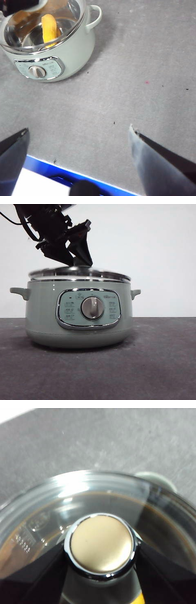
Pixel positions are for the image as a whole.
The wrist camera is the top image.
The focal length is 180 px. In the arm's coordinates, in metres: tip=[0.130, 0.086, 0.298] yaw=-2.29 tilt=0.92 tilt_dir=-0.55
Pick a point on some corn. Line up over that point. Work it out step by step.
Corn: at (50, 27)
Going straight down, the gripper lands at: (111, 180)
Error right in the image ~ -0.134 m
Error up in the image ~ 0.377 m
Image right, in the arm's axes = (cos(yaw), sin(yaw)) = (cos(-2.29), sin(-2.29)) = (-0.659, -0.752)
Image up, in the arm's axes = (-sin(yaw), cos(yaw)) = (0.752, -0.659)
Move = error right * image right + error up * image up = -0.134 * (-0.659, -0.752) + 0.377 * (0.752, -0.659) = (0.372, -0.148) m
New position = tip + move = (0.130, 0.086) + (0.372, -0.148) = (0.502, -0.062) m
Distance to move = sqrt(0.372**2 + (-0.148)**2) = 0.400 m
Lined up before moving (within 0.02 m)? 0.400 >= 0.02, so no
